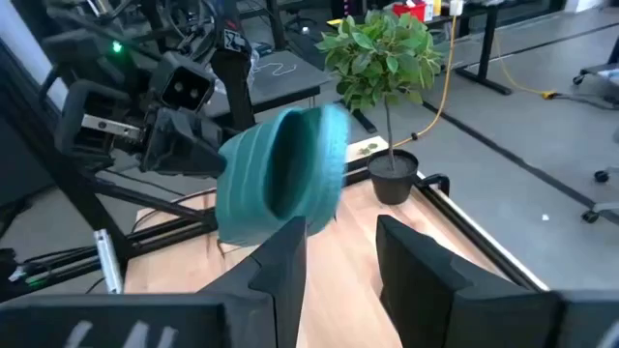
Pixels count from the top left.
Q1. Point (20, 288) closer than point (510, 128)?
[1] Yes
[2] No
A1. 1

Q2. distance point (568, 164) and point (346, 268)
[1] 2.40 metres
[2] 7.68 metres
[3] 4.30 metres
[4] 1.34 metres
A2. 1

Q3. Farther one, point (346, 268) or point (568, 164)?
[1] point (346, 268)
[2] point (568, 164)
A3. 2

